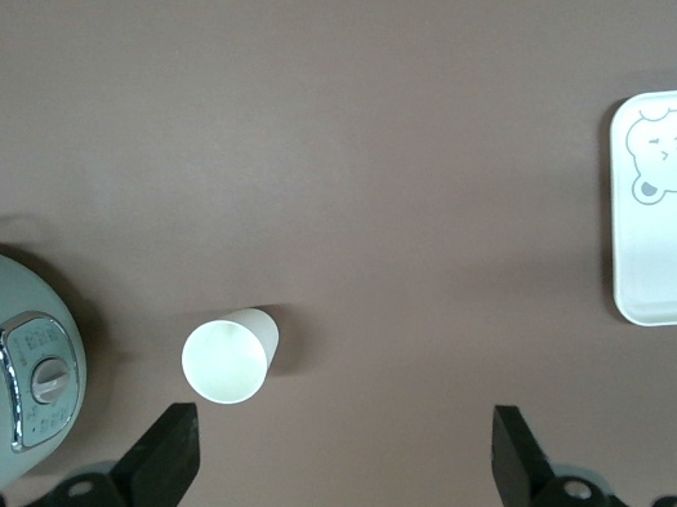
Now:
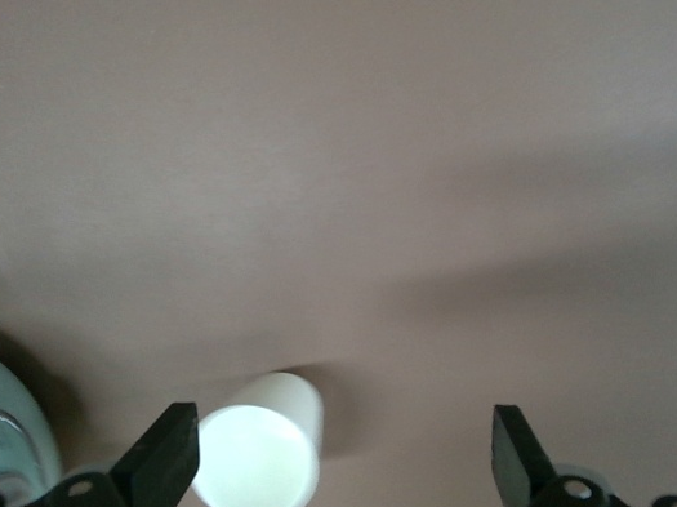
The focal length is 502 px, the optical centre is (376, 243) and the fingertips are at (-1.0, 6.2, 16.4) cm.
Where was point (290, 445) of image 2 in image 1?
[251, 352]
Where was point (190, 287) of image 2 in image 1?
[191, 241]
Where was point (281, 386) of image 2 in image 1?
[252, 316]
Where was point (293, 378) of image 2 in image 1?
[261, 313]
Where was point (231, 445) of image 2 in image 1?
[210, 346]
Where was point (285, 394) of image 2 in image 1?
[253, 320]
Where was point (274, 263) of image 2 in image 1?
[254, 229]
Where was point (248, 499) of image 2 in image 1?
[217, 387]
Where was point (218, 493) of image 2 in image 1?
[197, 379]
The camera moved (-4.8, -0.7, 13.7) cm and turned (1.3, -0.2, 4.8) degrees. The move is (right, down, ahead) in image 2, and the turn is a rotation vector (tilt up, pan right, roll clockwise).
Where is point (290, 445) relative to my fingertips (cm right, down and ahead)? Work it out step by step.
Same point in image 1: (251, 352)
Lens distortion: small
Corrected for the turn = (251, 352) rotated by (-1.3, 0.2, -4.8) degrees = (262, 374)
Parallax in y = 374 - 445 = -71 px
Pixels from centre = 374 - 243 = 131 px
Depth = (focal length × move down - pixels from centre × move ahead) / parallax = (502 × (-0.7) - 131 × 13.7) / (-71) = (-351.4 - 1794.7) / (-71) = -2146.1 / (-71) = 30.2 cm
Right of the camera = (x - centre x) × depth / focal length = (290 - 376) × 30.2 / 502 = -5.2 cm
Down from the camera = (y - centre y) × depth / focal length = (445 - 243) × 30.2 / 502 = 12.2 cm
From the fingertips = (right, down, depth) - fingertips = (-5.2, 12.2, 30.2) - (-1.0, 6.2, 16.4) = (-4.2, 6.0, 13.8) cm
Between the fingers? no
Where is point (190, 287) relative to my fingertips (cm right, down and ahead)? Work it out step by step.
Same point in image 1: (191, 241)
Lens distortion: small, but there's too little parallax to triangulate reliably
Estimated depth ≈ 37.5 cm
Right of the camera = (x - centre x) × depth / focal length = (190 - 376) × 37.5 / 502 = -13.9 cm
Down from the camera = (y - centre y) × depth / focal length = (287 - 243) × 37.5 / 502 = 3.3 cm
From the fingertips = (right, down, depth) - fingertips = (-13.9, 3.3, 37.5) - (-1.0, 6.2, 16.4) = (-12.9, -2.9, 21.1) cm
Between the fingers? no
